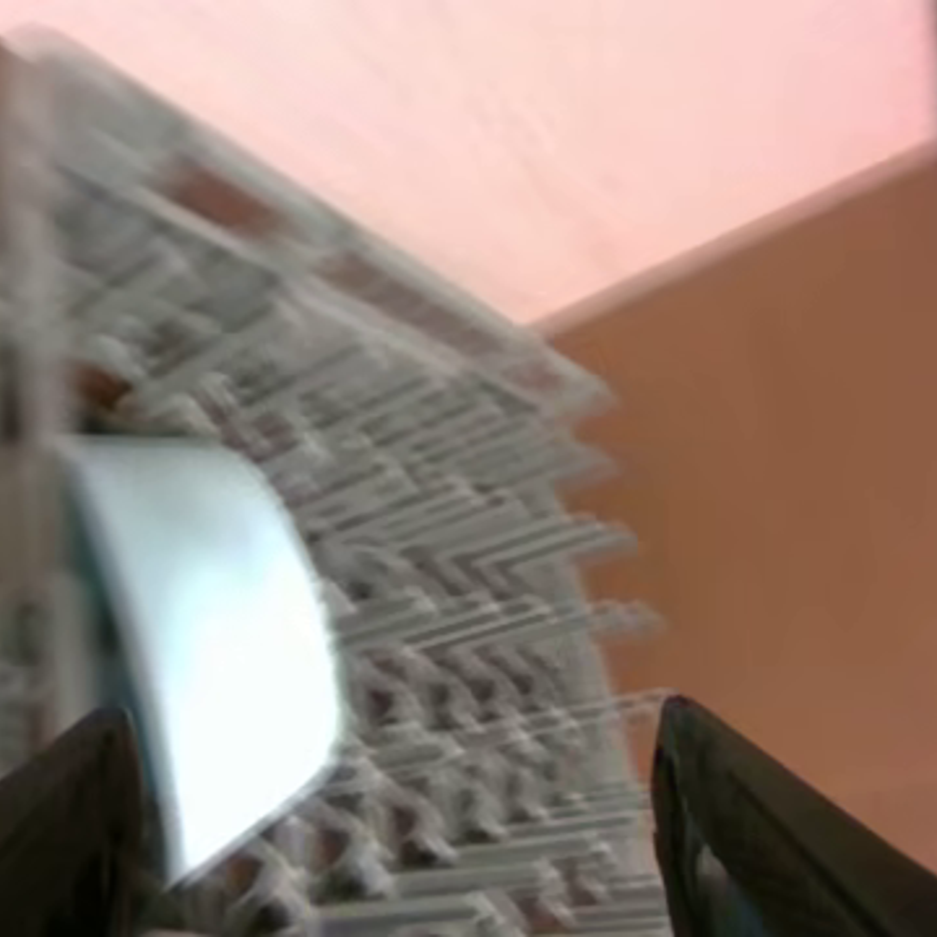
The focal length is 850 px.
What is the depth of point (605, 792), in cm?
53.3
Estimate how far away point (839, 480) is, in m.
0.57
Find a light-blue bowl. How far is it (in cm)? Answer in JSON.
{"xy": [206, 649], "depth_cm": 18.8}
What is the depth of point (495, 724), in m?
0.46
